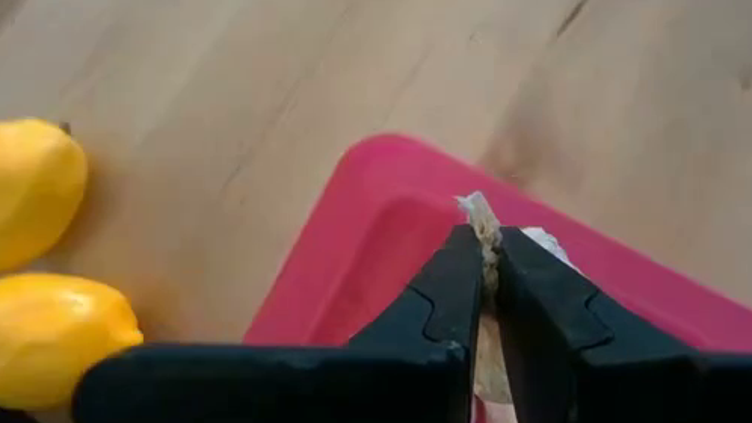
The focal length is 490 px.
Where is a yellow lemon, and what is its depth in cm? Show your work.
Location: (14, 168)
Edge pixels: (12, 121), (12, 266)
Size in the image = 266 − 121 = 145 px
True size ≈ 6.0 cm
Depth = focal length × true size / size in the image = 490 × 6.0 / 145 = 20.3 cm
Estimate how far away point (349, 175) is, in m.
0.228
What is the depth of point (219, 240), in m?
0.223
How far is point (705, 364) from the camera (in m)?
0.035
